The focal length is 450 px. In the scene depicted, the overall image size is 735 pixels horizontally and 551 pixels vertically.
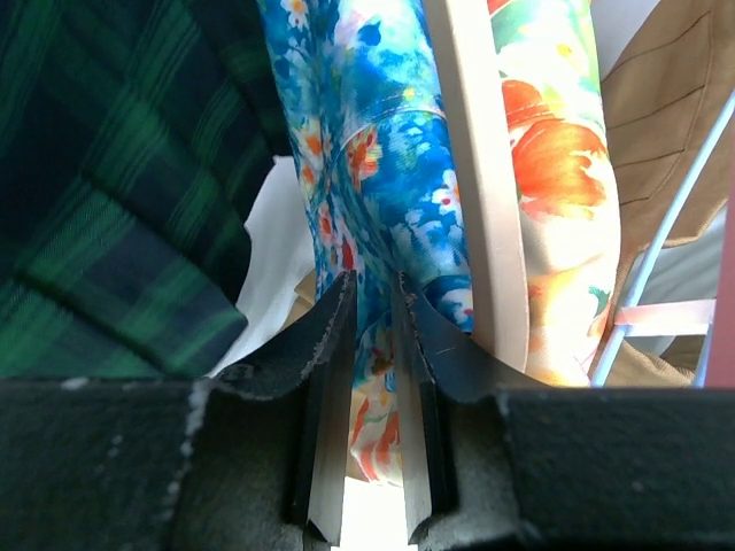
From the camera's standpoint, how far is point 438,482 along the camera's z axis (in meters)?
0.068

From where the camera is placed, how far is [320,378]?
0.273 ft

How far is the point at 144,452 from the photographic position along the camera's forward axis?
0.031m

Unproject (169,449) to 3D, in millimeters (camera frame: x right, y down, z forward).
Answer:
(-15, 13, 32)

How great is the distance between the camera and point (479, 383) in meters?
0.081

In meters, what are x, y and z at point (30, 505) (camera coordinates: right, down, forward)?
(-0.023, 0.016, 0.029)

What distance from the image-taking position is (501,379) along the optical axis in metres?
0.084

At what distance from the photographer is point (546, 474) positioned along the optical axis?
0.034 meters

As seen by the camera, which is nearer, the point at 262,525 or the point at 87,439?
the point at 87,439

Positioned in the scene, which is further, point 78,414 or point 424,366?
point 424,366

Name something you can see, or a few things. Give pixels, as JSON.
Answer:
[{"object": "floral garment", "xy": [385, 172]}]

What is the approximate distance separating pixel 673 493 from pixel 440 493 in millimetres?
44

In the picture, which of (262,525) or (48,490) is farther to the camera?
(262,525)

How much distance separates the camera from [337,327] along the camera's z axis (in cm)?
11.7

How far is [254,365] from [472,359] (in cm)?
4.5

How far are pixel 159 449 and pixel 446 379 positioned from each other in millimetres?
58

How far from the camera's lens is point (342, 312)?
0.127m
